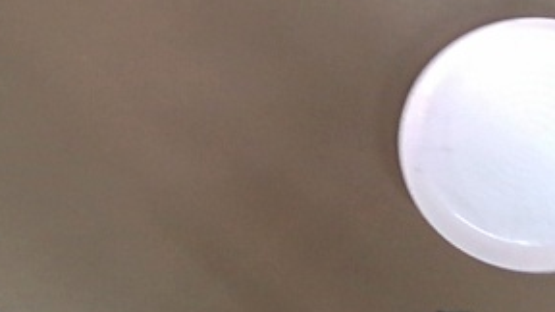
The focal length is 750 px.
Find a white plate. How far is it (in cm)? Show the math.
Pixel: (534, 143)
Opposite edges: (537, 18), (537, 270)
Size in the image = 270 - 18 = 252 px
Physical size ~ 18.6 cm
Distance = focal length * physical size / size in the image = 750 * 18.6 / 252 = 55.4 cm
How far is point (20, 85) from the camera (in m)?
0.639
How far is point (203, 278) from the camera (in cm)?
62.3
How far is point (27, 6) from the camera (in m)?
0.627
